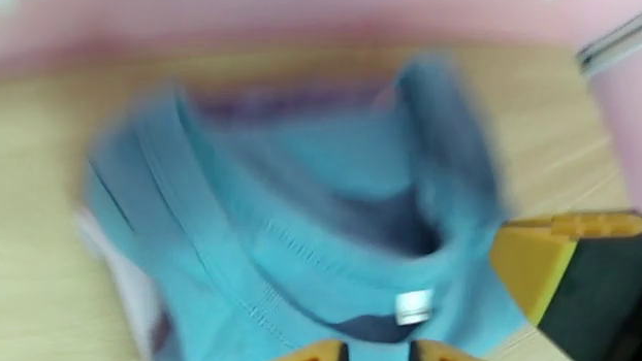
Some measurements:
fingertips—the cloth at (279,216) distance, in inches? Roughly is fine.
4 inches
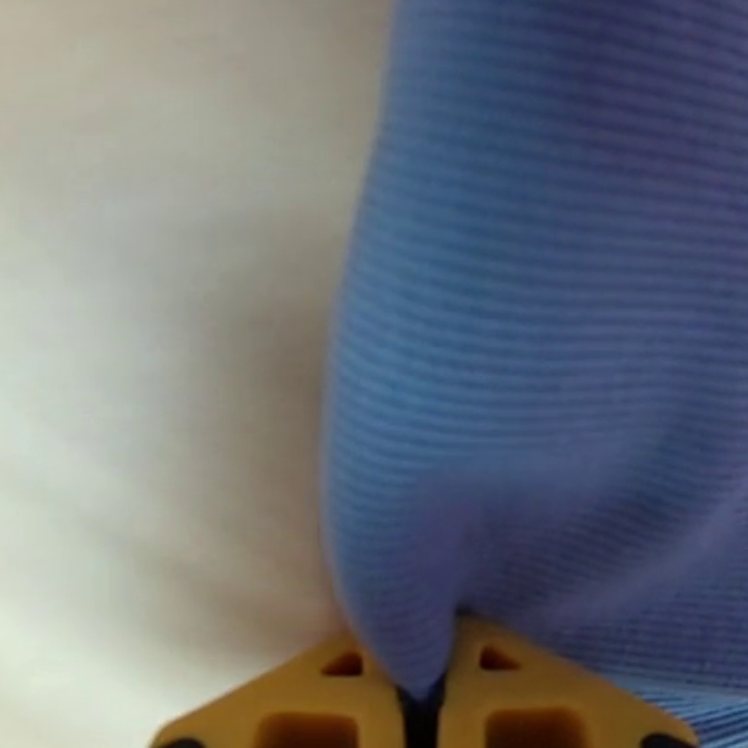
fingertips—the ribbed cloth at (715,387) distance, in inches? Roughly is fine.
2 inches
